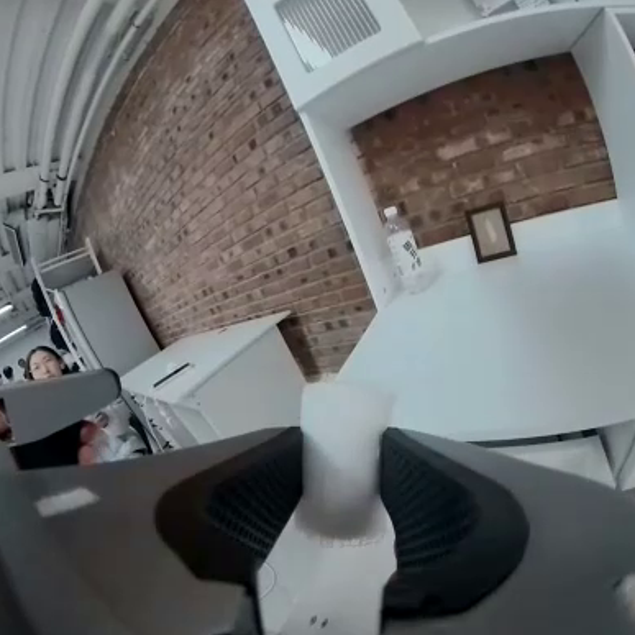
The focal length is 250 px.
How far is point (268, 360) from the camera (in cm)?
94.8
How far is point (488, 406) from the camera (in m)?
0.233
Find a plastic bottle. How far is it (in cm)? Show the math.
Location: (411, 273)
Edge pixels: (387, 209), (418, 289)
Size in pixels = √((418 − 387)² + (289 − 209)²) = 86 px
Real size ≈ 21.2 cm
Distance from the camera = focal length × real size ÷ size in pixels = 250 × 21.2 ÷ 86 = 61.6 cm
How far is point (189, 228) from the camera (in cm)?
117.7
